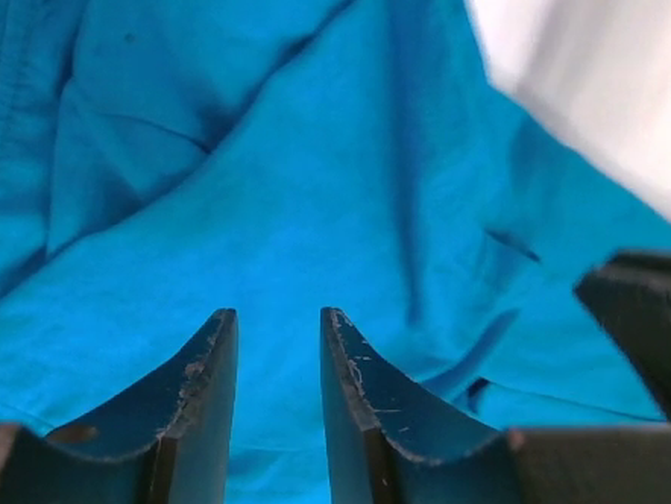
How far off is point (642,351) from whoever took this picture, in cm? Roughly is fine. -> 18
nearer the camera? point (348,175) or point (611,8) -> point (348,175)
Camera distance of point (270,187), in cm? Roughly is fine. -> 18
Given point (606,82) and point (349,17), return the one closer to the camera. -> point (349,17)
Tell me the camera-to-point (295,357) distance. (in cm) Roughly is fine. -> 21
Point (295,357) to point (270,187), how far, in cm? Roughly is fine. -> 7
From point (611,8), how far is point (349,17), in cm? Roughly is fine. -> 12
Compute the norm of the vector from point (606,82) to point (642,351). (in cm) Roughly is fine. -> 12
